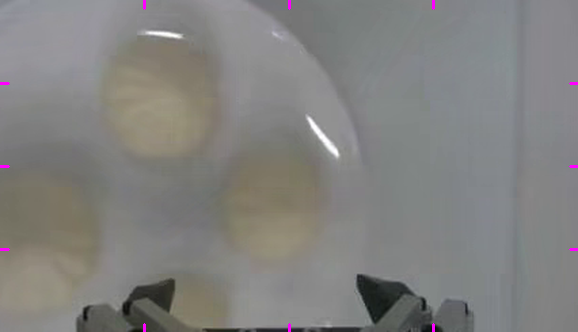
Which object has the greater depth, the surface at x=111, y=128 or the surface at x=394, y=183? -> surface at x=394, y=183
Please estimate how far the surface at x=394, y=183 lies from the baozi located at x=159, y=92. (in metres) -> 0.214
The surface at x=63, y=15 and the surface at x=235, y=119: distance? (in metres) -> 0.131
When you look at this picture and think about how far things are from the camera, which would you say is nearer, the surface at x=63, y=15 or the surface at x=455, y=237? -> surface at x=63, y=15
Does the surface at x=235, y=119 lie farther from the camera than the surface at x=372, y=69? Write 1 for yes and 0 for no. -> 0
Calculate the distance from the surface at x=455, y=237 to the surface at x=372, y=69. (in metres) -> 0.174
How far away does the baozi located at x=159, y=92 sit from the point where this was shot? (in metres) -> 0.301
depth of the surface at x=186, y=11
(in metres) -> 0.302
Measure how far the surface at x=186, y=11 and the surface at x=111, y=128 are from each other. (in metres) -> 0.094
